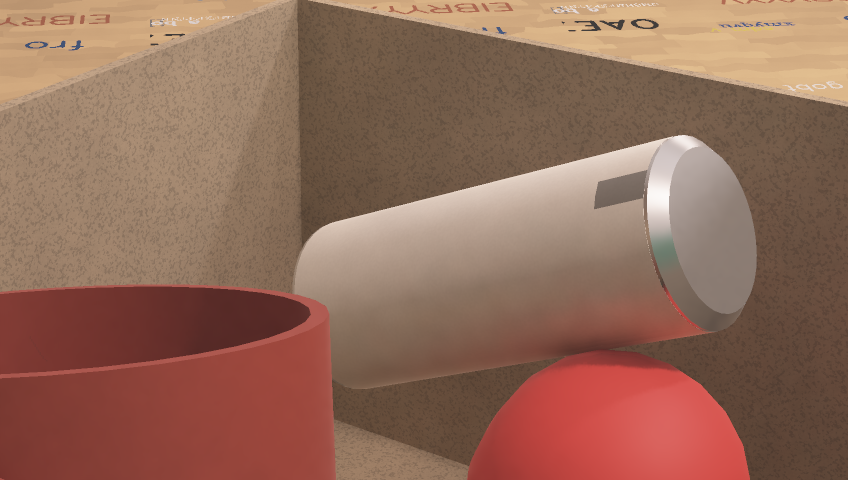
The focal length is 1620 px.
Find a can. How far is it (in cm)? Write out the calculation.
Pixel: (536, 266)
Edges: (503, 179), (547, 358)
Span in the image = √((547 - 503)² + (358 - 179)²) = 184 px
True span ≈ 5.2 cm
Distance = focal length · true span / span in the image = 1620 · 5.2 / 184 = 45.8 cm
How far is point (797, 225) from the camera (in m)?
0.497
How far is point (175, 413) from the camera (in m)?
0.228
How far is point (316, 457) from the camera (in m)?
0.253
